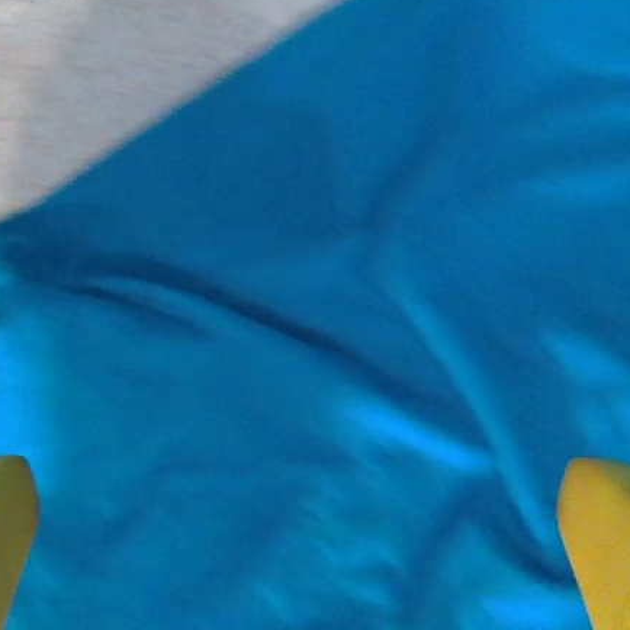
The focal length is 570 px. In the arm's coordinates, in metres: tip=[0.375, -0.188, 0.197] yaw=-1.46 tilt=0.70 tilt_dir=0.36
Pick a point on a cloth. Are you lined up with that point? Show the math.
Cloth: pixel (301, 354)
Going straight down, the gripper lands at: (374, 431)
Gap right in the image ≈ -0.035 m
Gap up in the image ≈ 0.036 m
Image right, in the arm's axes = (cos(yaw), sin(yaw)) = (cos(-1.46), sin(-1.46)) = (0.111, -0.994)
Image up, in the arm's axes = (-sin(yaw), cos(yaw)) = (0.994, 0.111)
Move = gap right × image right + gap up × image up = -0.035 × (0.111, -0.994) + 0.036 × (0.994, 0.111) = (0.032, 0.039) m
Goal = tip + move = (0.375, -0.188) + (0.032, 0.039) = (0.407, -0.149) m
Distance to move = √(0.032² + 0.039²) = 0.050 m
Lined up (within 0.02 m)? 0.050 ≥ 0.02, so no
